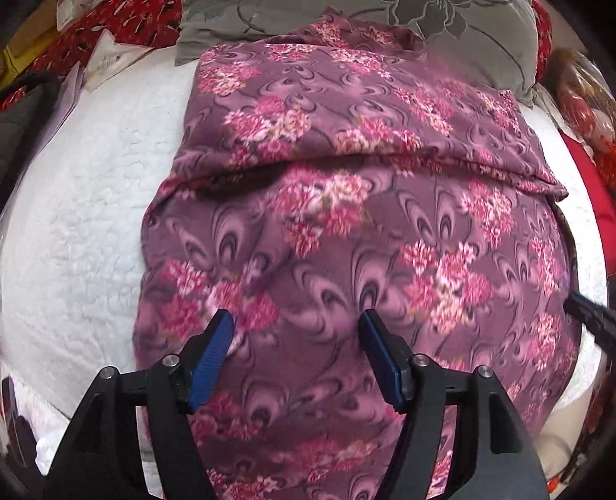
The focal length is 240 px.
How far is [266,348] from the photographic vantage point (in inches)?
4.06

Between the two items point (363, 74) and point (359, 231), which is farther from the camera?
point (363, 74)

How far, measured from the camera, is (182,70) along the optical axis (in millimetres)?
196

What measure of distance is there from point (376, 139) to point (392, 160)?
0.057ft

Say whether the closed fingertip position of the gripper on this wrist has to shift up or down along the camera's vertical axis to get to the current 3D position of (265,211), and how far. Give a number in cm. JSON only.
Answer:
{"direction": "up", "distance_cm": 5.6}

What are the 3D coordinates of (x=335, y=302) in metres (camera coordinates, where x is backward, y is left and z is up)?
(-0.108, -0.017, -0.023)

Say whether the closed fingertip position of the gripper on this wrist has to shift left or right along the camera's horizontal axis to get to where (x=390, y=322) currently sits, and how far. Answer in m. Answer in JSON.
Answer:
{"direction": "right", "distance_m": 0.045}

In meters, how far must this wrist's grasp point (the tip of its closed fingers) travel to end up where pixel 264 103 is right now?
0.135

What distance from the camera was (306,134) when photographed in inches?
4.84

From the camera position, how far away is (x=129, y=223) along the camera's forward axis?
0.121 m

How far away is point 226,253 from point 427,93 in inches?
8.67

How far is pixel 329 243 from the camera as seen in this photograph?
0.377 feet

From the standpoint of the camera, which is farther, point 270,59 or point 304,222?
point 270,59

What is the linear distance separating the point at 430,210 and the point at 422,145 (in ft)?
0.149

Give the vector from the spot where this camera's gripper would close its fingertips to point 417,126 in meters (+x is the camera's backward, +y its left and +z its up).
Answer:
(-0.006, -0.084, 0.125)

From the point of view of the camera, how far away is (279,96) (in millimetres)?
136

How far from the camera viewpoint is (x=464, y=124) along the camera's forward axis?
15.0 cm

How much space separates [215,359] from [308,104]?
15.4 cm

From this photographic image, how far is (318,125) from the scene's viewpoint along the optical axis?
4.95 inches

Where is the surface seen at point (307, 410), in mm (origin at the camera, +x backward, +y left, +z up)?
(-92, -4, -74)

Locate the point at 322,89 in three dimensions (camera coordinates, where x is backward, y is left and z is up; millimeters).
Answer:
(-143, -17, 120)

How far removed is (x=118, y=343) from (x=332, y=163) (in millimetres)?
161

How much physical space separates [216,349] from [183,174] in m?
0.099

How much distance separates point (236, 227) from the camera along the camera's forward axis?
4.69 inches
